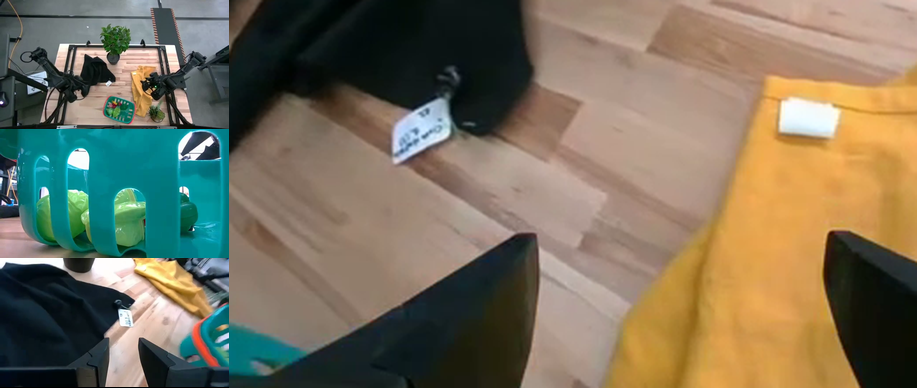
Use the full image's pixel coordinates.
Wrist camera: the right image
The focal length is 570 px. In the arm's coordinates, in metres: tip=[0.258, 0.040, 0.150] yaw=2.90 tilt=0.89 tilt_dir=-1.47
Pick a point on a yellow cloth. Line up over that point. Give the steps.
Yellow cloth: at (905, 228)
Spot straight below the gripper: (801, 353)
Error right in the picture ≈ 0.048 m
Error up in the picture ≈ 0.046 m
Picture right, in the arm's axes = (cos(yaw), sin(yaw)) = (cos(2.90), sin(2.90)) = (-0.971, 0.239)
Picture up, in the arm's axes = (-sin(yaw), cos(yaw)) = (-0.239, -0.971)
Move = error right × picture right + error up × picture up = 0.048 × (-0.971, 0.239) + 0.046 × (-0.239, -0.971) = (-0.058, -0.033) m
Target = tip + move = (0.258, 0.040) + (-0.058, -0.033) = (0.200, 0.007) m
Length of the move = √((-0.058)² + (-0.033)²) = 0.067 m
Lined up before the move (within 0.02 m)? 0.067 ≥ 0.02, so no
